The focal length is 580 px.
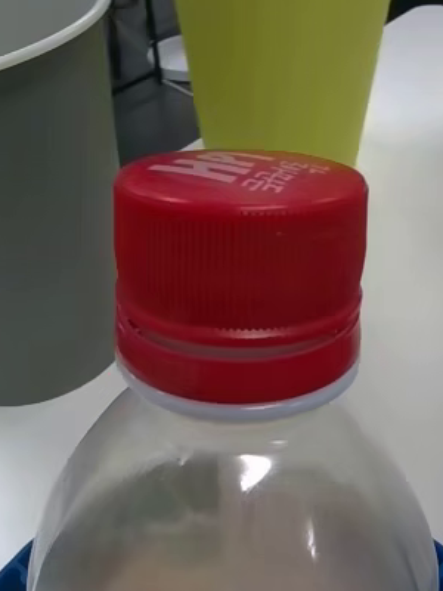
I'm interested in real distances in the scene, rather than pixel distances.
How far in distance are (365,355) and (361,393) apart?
3.7cm

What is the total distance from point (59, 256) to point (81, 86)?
0.094m

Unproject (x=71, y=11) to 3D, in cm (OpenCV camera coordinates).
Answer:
(-9.2, -17.4, 37.3)

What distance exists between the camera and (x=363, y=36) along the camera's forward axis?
1.582 feet

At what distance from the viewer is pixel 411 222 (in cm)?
53.7

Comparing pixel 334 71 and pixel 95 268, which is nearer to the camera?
pixel 95 268

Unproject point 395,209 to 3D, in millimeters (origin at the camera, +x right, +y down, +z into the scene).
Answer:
(164, -81, 552)

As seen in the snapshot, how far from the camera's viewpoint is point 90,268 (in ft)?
1.205

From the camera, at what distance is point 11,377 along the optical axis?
1.263 feet

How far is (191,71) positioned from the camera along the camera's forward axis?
53.7 centimetres

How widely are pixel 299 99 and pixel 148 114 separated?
7.338 ft

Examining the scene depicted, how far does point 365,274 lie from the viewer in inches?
19.16

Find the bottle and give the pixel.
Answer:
[241, 562]

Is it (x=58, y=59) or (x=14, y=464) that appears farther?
(x=14, y=464)

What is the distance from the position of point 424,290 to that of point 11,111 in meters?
0.336

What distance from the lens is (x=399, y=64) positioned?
0.799m

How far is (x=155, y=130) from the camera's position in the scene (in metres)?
2.481

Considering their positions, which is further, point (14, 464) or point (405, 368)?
point (405, 368)
